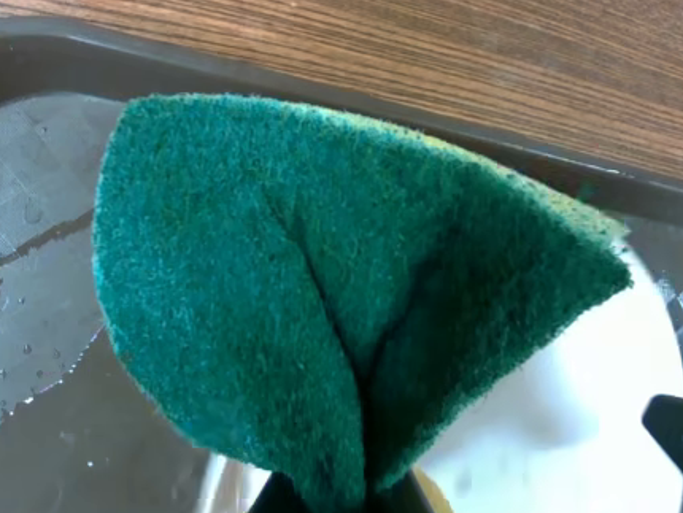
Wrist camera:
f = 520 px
> Give me the signed offset of the green sponge from the camera along each of the axes x right, y down, z forward, in centimeters.
[-0.1, -0.1, 7.5]
